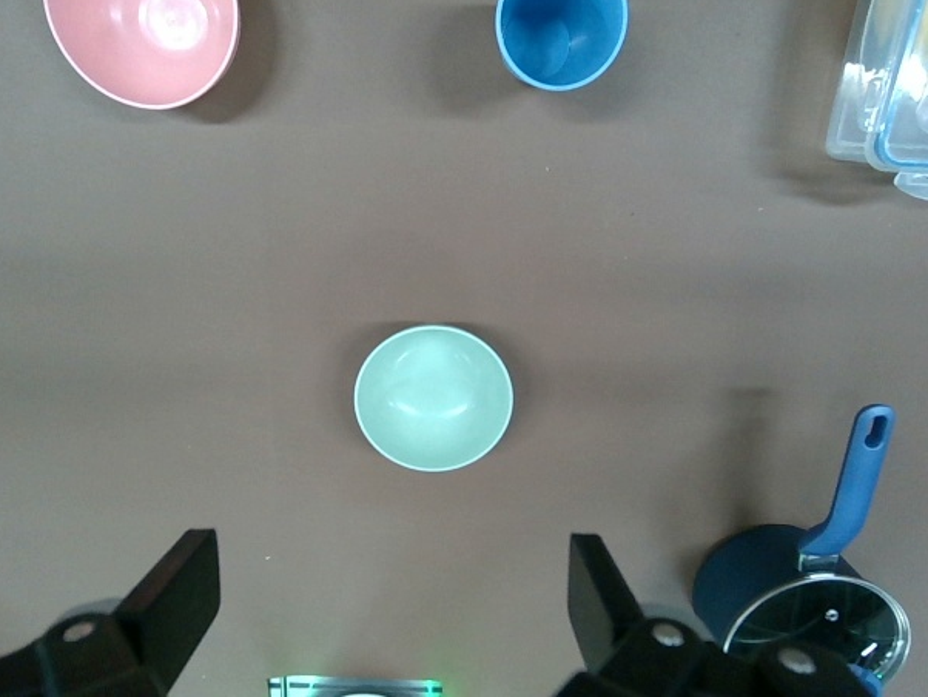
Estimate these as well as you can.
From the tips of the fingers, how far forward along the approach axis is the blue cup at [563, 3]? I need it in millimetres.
Roughly 313 mm.
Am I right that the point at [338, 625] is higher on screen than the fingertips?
Nope.
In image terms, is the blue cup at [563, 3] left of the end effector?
Nope.
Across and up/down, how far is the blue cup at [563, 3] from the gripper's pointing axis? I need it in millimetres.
Right: 108 mm, then up: 270 mm.
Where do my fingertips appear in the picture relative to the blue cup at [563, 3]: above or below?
Below.
